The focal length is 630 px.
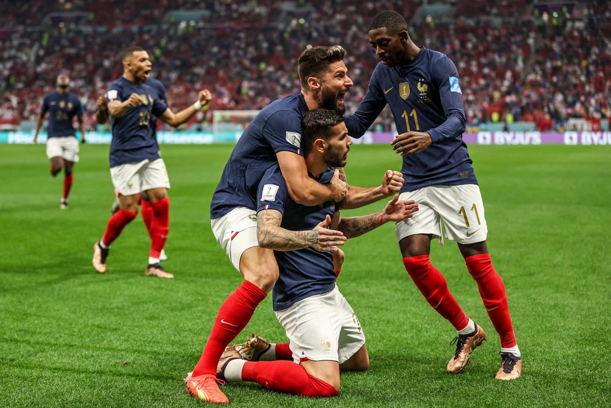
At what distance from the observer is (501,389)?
368 centimetres

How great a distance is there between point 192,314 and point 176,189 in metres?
9.79

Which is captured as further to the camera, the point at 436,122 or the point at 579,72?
the point at 579,72

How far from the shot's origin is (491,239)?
883 centimetres

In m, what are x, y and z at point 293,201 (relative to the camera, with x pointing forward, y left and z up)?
(3.82, 0.08, 0.01)

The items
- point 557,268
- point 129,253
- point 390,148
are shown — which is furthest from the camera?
point 390,148

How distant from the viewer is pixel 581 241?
8.43m

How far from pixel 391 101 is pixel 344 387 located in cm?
199

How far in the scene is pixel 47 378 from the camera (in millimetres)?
3928

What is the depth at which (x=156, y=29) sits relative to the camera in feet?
159

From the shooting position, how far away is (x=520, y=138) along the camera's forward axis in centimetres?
3080

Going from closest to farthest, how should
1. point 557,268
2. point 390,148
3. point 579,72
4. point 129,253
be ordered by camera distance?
point 557,268, point 129,253, point 390,148, point 579,72

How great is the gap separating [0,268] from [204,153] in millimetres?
19296

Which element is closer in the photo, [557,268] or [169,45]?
[557,268]

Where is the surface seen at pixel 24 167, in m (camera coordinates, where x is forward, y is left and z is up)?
(21.02, 9.38, 1.22)

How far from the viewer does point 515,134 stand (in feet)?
102

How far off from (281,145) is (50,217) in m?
8.66

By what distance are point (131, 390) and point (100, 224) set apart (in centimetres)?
722

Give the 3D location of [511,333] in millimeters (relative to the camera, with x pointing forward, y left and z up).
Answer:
(4043, -1321, -829)

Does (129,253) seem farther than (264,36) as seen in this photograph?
No

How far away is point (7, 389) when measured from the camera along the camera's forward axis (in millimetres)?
3730

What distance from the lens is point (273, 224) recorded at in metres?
3.53

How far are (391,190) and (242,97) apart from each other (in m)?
37.6
